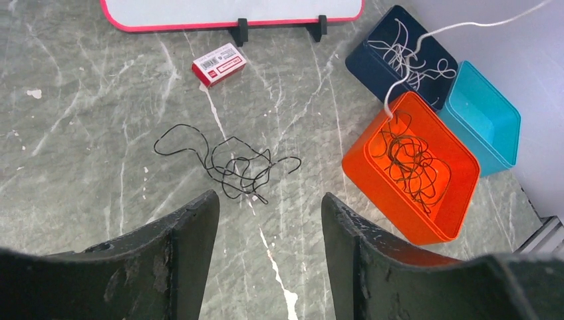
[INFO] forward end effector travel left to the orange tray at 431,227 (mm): 99
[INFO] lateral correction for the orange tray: right
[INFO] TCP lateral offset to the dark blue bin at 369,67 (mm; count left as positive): -154
